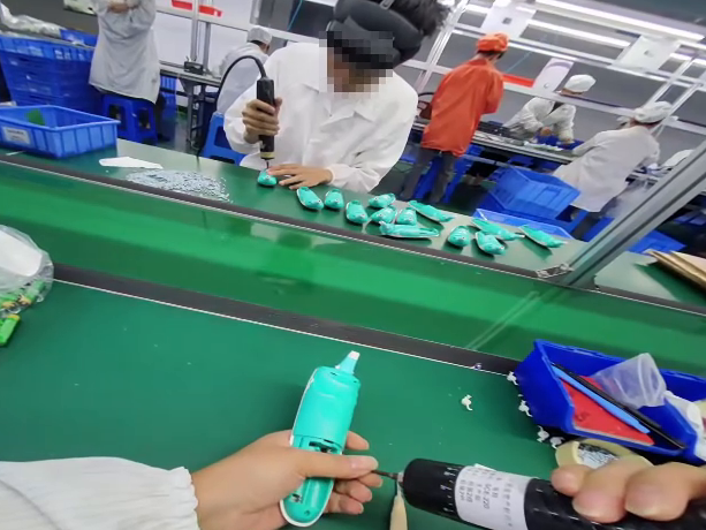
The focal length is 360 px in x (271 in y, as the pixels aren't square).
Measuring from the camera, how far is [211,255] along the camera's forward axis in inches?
35.33

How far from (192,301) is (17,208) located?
1.823ft

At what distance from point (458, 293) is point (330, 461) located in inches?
27.63

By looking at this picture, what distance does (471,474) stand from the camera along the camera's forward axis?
181mm

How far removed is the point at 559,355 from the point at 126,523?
43.7cm

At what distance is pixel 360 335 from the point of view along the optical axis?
418 mm

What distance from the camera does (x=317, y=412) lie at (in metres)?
0.247

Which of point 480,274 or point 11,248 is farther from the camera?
point 480,274

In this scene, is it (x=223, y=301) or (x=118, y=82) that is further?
(x=118, y=82)

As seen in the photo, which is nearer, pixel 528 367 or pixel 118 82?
pixel 528 367

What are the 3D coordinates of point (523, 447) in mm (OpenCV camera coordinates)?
(154, 222, 340)

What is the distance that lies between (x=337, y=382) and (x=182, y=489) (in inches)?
5.40

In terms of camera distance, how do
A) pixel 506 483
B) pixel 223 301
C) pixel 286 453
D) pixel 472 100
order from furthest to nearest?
pixel 472 100 > pixel 223 301 > pixel 286 453 > pixel 506 483

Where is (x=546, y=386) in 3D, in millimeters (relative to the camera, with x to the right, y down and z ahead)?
(183, 159, 375)

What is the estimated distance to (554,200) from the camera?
10.443ft

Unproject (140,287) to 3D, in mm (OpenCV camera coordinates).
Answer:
(-243, 32, 378)

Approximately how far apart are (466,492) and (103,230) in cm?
82.8

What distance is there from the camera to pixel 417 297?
924 millimetres

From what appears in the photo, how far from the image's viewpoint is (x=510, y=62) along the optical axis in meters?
3.143

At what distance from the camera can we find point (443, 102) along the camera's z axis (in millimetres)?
3177

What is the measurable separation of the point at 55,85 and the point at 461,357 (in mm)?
3131

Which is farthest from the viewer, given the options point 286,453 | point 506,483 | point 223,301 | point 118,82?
point 118,82

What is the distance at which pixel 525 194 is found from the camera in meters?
3.095
